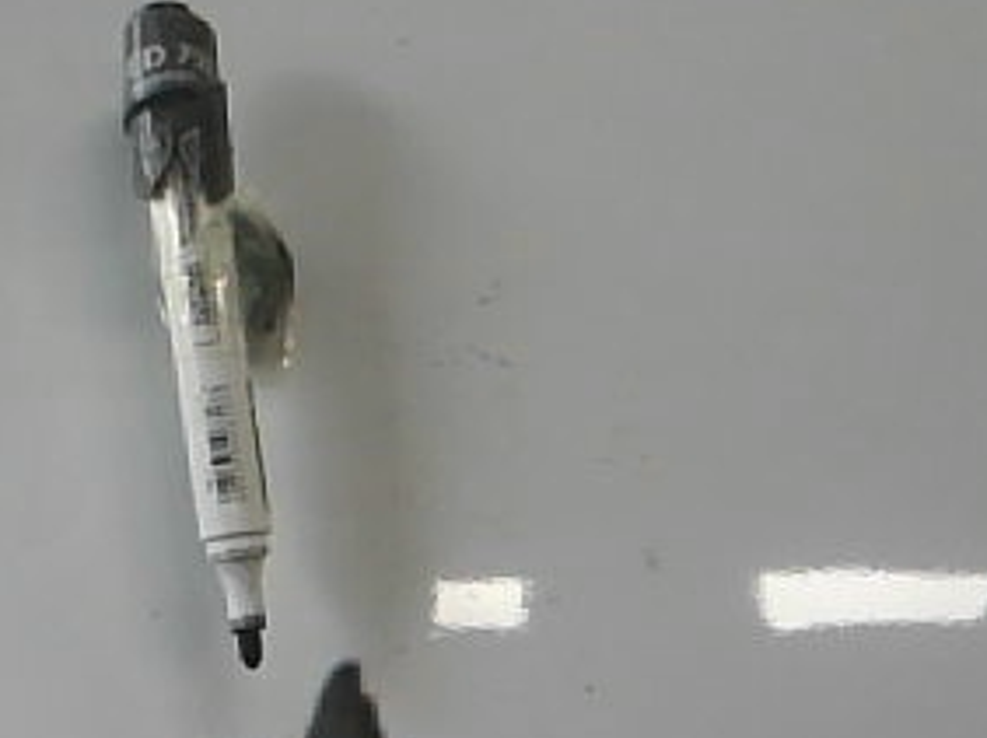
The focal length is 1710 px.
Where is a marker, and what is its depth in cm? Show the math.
Location: (176, 96)
Edge pixels: (164, 5), (229, 624)
Size in the image = √((229 - 164)² + (624 - 5)²) = 622 px
Real size ≈ 12.1 cm
Depth = focal length · real size / size in the image = 1710 · 12.1 / 622 = 33.3 cm
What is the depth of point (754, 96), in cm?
37.7
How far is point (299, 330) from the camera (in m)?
0.371
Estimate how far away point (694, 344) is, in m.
0.369
